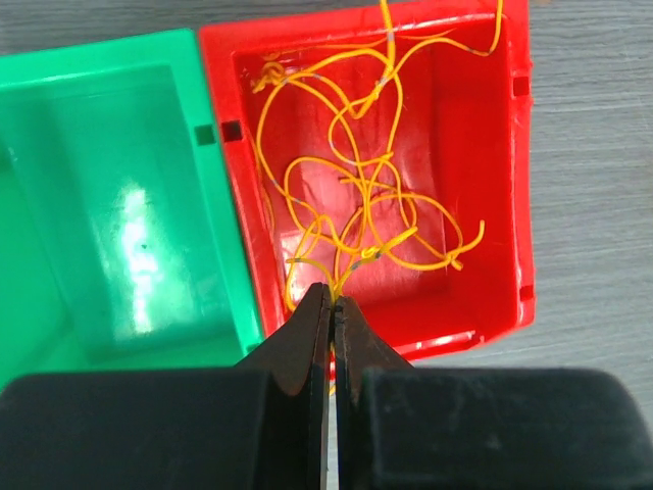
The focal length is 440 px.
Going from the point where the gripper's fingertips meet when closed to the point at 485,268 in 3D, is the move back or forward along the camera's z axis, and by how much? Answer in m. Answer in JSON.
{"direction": "forward", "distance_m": 0.067}

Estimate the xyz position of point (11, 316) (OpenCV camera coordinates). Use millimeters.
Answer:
(-141, 32, 201)

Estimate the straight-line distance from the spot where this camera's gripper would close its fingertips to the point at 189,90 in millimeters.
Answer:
87

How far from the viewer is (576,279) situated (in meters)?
0.29

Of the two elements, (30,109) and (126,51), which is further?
(30,109)

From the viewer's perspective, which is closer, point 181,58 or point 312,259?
point 181,58

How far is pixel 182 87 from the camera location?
152mm

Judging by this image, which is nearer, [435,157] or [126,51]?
[126,51]

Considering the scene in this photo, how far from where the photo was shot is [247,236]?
170 mm

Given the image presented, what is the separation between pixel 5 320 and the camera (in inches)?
7.75

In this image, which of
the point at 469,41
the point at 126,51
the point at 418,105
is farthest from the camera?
the point at 418,105

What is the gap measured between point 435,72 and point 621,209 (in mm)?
158

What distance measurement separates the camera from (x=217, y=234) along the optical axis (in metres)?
0.17

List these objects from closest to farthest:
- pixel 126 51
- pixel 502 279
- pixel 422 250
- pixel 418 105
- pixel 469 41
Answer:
pixel 126 51, pixel 469 41, pixel 502 279, pixel 418 105, pixel 422 250

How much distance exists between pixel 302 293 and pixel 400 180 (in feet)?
0.28

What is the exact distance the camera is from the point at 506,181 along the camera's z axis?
0.18m

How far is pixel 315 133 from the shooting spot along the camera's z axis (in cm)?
23.5

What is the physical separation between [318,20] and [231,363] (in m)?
0.18

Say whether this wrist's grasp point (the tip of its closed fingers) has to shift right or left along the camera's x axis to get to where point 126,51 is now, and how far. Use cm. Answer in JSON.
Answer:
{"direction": "left", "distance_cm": 6.8}

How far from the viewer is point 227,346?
25.6cm

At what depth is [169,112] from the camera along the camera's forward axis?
0.22 m

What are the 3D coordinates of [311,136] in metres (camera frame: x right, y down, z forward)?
(-0.008, -0.058, 0.236)

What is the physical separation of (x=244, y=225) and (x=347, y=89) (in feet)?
0.34

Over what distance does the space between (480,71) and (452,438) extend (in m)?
0.18

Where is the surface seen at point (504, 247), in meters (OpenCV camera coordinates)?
(0.079, 0.001, 0.193)

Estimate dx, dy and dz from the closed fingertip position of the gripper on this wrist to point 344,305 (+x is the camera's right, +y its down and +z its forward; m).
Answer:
(0.003, -0.002, -0.025)
